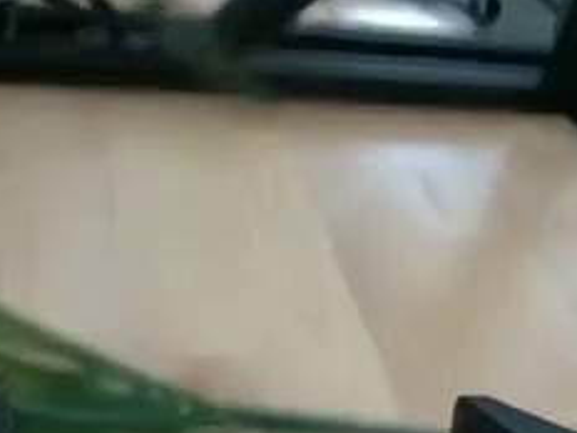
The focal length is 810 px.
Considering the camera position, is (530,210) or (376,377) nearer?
(376,377)

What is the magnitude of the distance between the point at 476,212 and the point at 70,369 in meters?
0.23

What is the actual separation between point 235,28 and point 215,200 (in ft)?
0.38

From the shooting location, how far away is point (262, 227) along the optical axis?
0.36m

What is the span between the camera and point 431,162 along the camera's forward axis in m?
0.44

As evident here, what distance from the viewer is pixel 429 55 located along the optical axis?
517 mm

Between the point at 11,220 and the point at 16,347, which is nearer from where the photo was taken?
the point at 16,347

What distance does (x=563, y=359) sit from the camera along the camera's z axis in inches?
12.80

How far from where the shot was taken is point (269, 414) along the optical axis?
26.2 centimetres

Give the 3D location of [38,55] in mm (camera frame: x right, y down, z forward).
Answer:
(-132, -85, 420)

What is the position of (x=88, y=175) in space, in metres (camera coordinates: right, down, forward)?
(-0.093, -0.019, 0.366)

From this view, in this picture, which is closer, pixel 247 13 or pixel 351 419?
pixel 351 419

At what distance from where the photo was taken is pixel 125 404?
242mm

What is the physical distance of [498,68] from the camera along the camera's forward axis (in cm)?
51.8

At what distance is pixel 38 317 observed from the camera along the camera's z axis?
282mm

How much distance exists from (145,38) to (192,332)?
0.688ft

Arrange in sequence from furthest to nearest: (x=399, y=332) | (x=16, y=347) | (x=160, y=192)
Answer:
(x=160, y=192) → (x=399, y=332) → (x=16, y=347)

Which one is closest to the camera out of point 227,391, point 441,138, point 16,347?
point 16,347

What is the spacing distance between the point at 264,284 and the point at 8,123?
16.2 centimetres

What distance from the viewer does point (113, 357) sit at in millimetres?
273

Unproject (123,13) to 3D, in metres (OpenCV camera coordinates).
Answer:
(-0.093, -0.112, 0.454)

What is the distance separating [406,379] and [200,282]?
0.285ft

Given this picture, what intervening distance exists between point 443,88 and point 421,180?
0.09 meters
